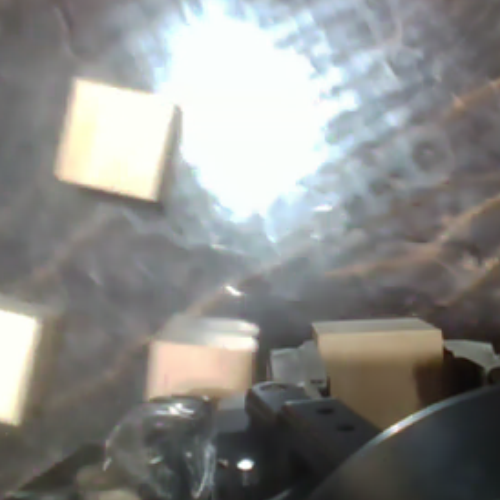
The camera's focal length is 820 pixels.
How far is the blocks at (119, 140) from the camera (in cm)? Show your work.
Physical size ≈ 3.2 cm
Endpoints: (107, 196), (131, 89)
Size in the image = √((131 − 107)² + (196 − 89)²) = 110 px
Depth = focal length × physical size ÷ size in the image = 820 × 3.2 ÷ 110 = 23.9 cm
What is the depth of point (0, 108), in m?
0.270
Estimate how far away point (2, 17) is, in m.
0.272
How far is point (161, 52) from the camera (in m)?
0.269
